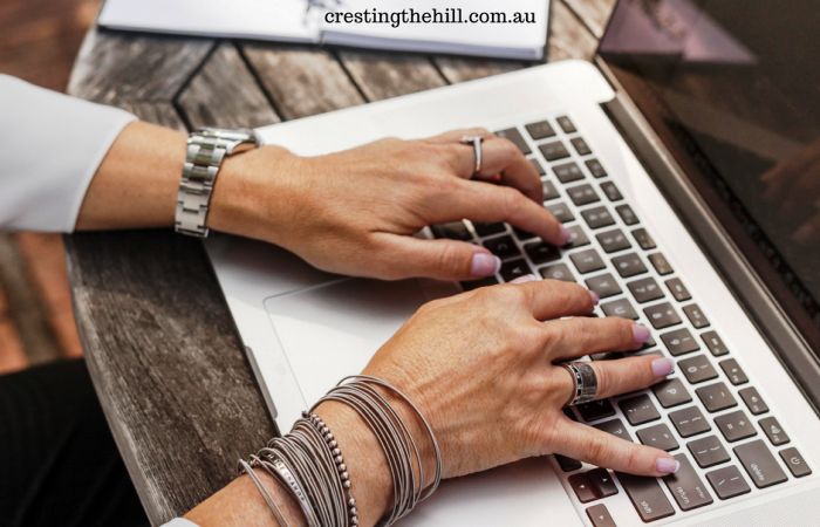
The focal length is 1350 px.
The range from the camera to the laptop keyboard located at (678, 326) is 739 mm.
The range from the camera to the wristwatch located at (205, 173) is 771 mm.
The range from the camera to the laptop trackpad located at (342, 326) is 736 mm.
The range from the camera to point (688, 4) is 782 mm.
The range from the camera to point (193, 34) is 862 mm.
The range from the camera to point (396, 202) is 751 mm.
